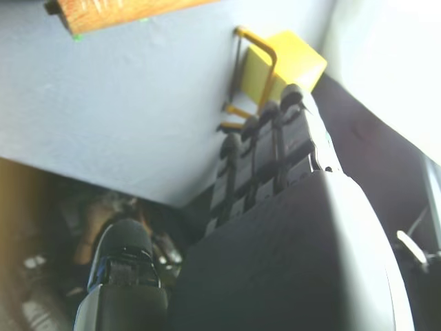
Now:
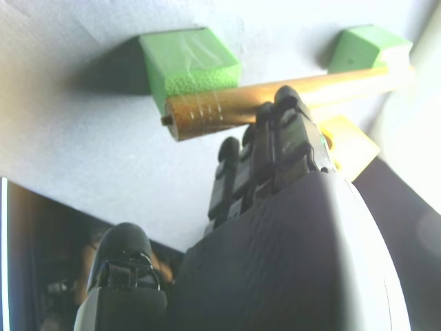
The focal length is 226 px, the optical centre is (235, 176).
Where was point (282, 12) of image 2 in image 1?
out of view
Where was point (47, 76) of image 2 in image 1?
out of view
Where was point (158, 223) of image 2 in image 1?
[114, 162]
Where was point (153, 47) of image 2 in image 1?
out of view
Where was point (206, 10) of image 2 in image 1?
out of view
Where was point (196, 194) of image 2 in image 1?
[147, 127]
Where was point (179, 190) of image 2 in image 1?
[126, 123]
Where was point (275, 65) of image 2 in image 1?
out of view
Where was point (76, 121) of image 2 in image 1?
out of view
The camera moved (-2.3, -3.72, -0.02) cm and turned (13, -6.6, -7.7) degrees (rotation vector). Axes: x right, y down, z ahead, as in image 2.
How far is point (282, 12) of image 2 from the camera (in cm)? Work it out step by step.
In image 1: out of view, so can't triangulate
Depth by eye ≈ 22.1 cm
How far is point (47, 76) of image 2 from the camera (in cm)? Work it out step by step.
In image 1: out of view, so can't triangulate
Depth by eye ≈ 16.8 cm
